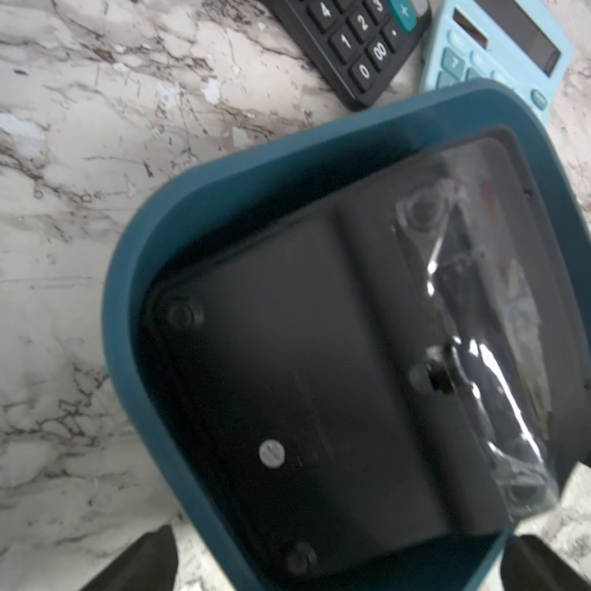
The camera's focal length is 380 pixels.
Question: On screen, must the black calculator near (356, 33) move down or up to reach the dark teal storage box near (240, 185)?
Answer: Down.

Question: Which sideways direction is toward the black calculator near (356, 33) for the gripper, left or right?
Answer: Right.

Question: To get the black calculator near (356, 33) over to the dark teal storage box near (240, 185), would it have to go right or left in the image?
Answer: Left.

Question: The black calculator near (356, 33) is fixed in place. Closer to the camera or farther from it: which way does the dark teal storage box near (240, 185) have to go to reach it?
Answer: Farther.

